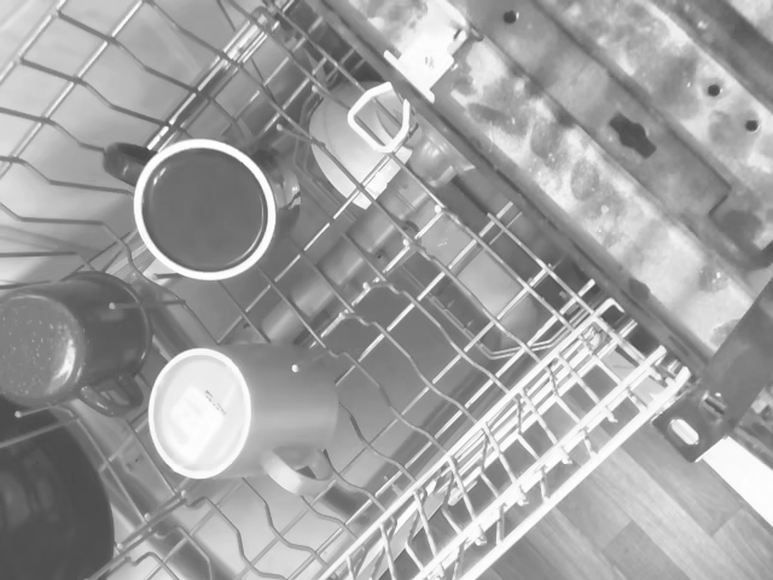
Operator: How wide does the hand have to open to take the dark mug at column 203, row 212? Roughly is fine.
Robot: 101 mm
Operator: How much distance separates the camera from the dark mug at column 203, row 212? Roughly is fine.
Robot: 443 mm
